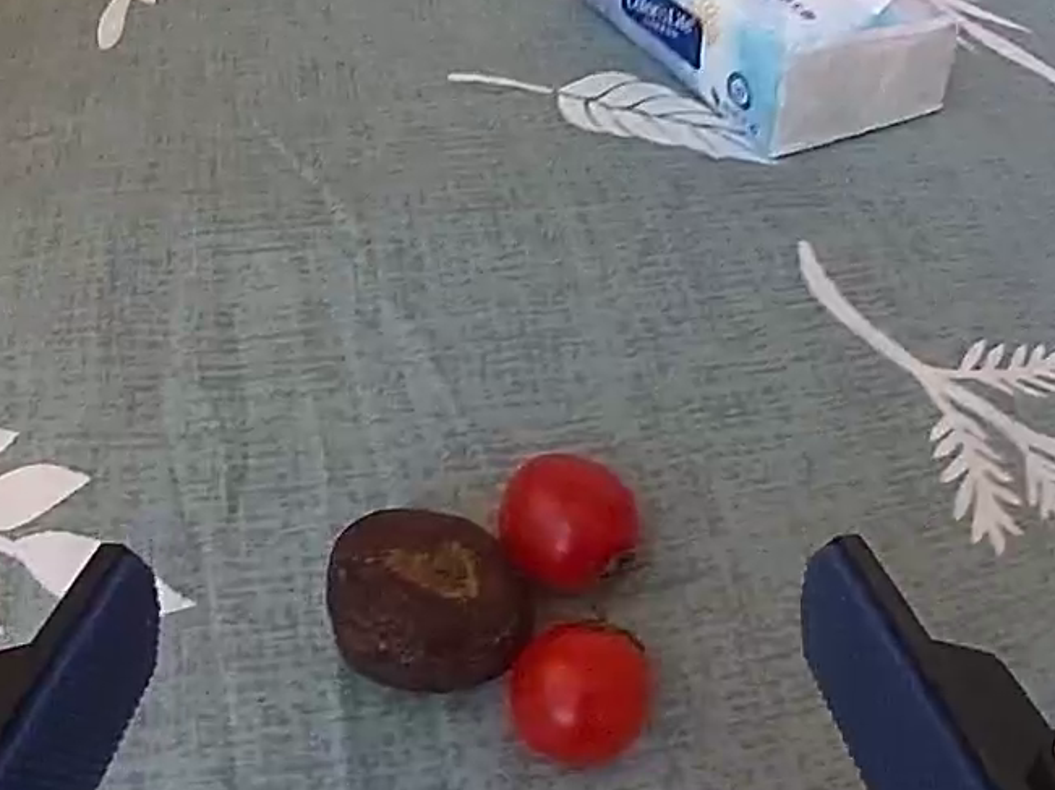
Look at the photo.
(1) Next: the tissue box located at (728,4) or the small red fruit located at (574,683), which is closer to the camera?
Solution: The small red fruit.
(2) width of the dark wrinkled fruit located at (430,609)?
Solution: 3.8 centimeters.
